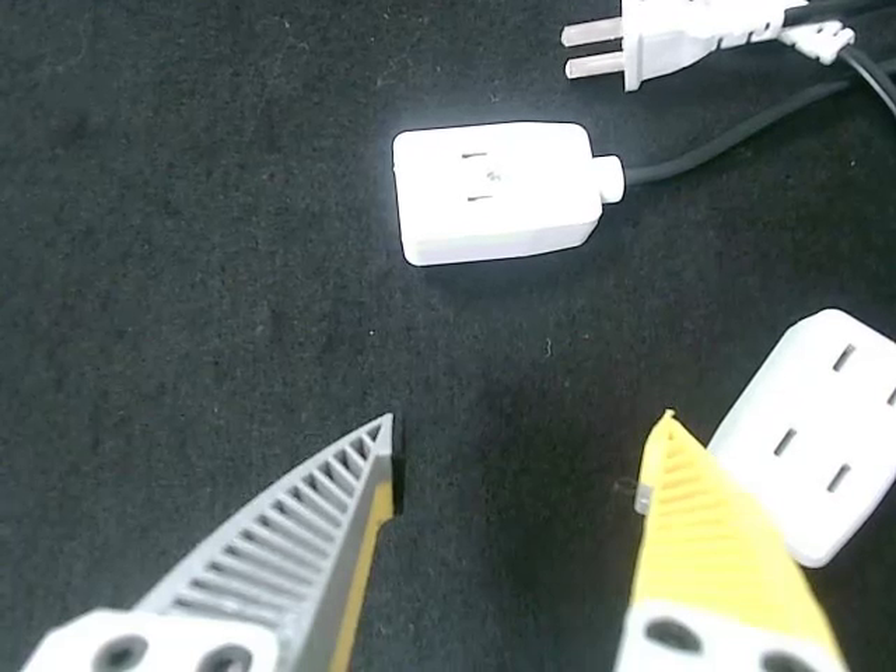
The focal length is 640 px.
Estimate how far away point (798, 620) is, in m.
0.077
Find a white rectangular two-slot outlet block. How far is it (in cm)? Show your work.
Position in the image: (490, 192)
Endpoints: (397, 200), (623, 180)
Apparent size = √((623 - 397)² + (200 - 180)²) = 227 px
Real size ≈ 5.6 cm
Depth = focal length · real size / apparent size = 640 · 5.6 / 227 = 15.8 cm
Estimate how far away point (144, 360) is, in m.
0.179
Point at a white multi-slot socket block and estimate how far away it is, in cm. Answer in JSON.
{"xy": [819, 434], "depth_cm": 13.0}
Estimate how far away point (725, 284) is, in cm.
16.0
